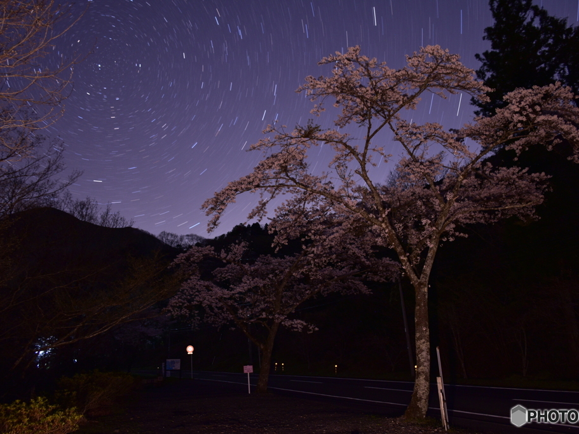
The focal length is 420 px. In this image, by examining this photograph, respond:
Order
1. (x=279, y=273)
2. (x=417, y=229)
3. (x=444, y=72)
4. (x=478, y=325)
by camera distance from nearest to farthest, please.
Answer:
(x=444, y=72) < (x=417, y=229) < (x=279, y=273) < (x=478, y=325)

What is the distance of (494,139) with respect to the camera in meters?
11.8

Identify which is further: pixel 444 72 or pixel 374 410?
pixel 374 410

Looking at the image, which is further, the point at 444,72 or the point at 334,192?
the point at 334,192

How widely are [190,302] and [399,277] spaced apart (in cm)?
1299

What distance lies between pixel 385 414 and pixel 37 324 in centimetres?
1138

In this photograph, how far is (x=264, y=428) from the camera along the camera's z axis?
10.0m

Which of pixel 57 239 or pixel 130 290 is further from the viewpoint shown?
pixel 57 239

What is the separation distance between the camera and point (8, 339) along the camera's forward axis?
555 inches

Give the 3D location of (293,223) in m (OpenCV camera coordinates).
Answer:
(0.13, 0.24, 14.39)

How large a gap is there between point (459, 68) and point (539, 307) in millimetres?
16562

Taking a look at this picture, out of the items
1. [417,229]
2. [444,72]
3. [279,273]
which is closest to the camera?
[444,72]

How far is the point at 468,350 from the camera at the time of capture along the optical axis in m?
29.2

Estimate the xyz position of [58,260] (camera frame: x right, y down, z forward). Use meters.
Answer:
(-9.98, 1.90, 18.55)

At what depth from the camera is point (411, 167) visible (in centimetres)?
1221

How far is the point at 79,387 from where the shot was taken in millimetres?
13407

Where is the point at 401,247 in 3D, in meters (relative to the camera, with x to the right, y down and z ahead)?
(3.00, 0.82, 11.32)

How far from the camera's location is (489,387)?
19.9 meters

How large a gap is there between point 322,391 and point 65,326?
43.7 ft

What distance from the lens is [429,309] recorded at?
30.0 meters

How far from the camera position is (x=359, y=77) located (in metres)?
11.0

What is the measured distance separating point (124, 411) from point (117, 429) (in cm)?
481

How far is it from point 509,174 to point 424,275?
5301mm
